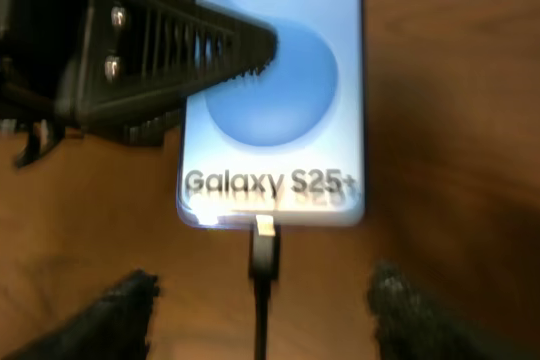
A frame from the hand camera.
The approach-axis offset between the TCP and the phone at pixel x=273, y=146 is 4.4 centimetres.
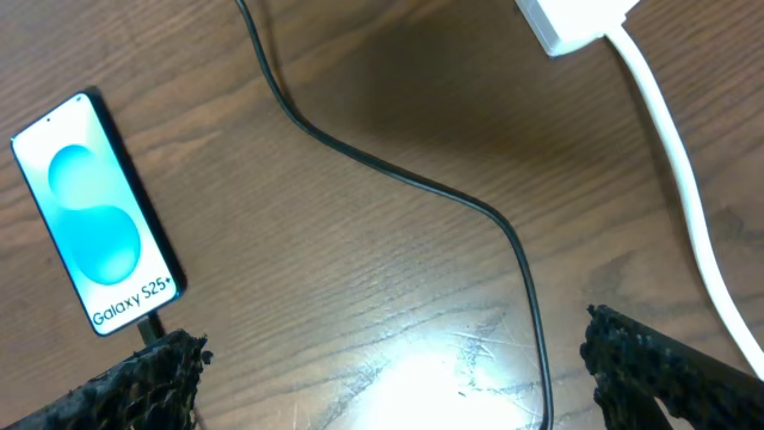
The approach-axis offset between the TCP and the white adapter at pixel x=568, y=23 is 15.2 centimetres.
